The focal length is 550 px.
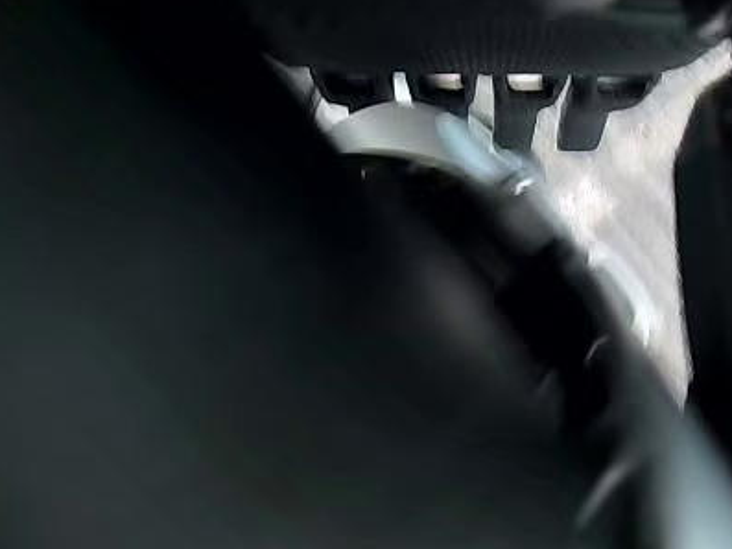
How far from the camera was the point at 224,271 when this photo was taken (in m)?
0.049

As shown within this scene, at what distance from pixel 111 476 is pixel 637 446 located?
43 mm

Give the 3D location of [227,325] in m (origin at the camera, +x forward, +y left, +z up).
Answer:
(0.049, 0.011, -0.004)

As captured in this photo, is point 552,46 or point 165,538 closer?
point 165,538

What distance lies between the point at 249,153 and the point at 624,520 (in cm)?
4.5

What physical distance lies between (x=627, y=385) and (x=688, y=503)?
0.011 m

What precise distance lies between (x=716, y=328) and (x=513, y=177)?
0.094m

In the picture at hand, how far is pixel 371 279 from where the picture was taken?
5.2 cm

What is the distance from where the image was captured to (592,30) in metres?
0.060

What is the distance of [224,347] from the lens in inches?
1.93

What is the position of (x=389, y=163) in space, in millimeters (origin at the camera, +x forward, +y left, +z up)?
(86, -4, 17)

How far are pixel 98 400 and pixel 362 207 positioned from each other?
0.090 ft

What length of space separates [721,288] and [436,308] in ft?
0.089

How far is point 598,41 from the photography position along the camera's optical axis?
0.063 m

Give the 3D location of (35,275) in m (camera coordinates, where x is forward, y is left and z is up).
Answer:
(0.050, 0.026, 0.000)

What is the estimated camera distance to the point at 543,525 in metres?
0.042

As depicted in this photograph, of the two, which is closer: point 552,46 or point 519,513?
point 519,513

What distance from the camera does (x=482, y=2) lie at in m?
0.058

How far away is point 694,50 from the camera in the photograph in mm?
60

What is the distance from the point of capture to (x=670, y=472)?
44 millimetres
